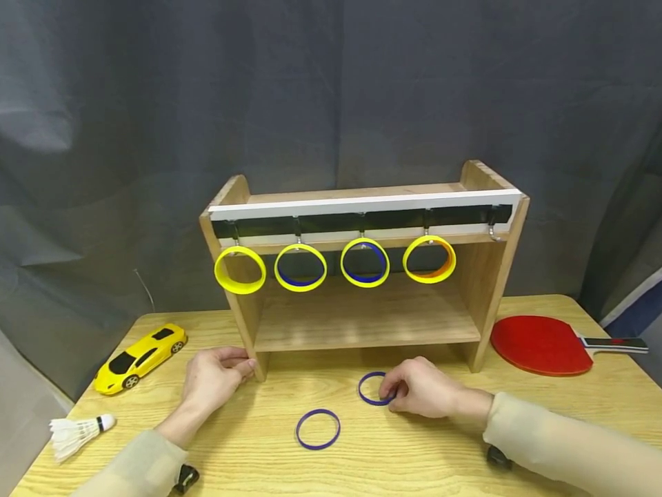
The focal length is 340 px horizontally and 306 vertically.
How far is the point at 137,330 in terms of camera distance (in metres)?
0.765

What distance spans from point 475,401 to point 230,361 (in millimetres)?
382

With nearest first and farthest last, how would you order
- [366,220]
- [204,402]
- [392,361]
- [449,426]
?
[366,220]
[204,402]
[449,426]
[392,361]

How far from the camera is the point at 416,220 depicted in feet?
1.350

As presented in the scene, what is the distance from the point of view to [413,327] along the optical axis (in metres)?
0.565

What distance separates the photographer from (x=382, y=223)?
40.9 centimetres

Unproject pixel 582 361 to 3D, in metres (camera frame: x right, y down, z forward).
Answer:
(0.439, 0.219, 0.583)

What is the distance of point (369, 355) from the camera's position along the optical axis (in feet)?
2.118

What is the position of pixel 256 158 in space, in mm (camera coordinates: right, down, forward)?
(-123, -164, 556)

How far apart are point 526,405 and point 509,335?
28.4 cm

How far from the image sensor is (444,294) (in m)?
0.627

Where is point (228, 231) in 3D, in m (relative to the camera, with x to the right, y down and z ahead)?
(-0.127, -0.024, 0.420)

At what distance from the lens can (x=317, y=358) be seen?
64.9cm

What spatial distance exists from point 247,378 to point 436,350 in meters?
0.353

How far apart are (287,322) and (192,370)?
0.562 feet

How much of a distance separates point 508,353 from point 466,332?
0.146m

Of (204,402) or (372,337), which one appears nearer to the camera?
(204,402)

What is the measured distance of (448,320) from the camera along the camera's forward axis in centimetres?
57.0

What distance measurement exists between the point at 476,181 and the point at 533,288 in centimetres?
34.6

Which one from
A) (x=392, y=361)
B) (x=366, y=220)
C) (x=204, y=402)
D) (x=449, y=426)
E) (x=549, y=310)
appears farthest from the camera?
(x=549, y=310)

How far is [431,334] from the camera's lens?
1.810 feet

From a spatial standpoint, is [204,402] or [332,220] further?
[204,402]
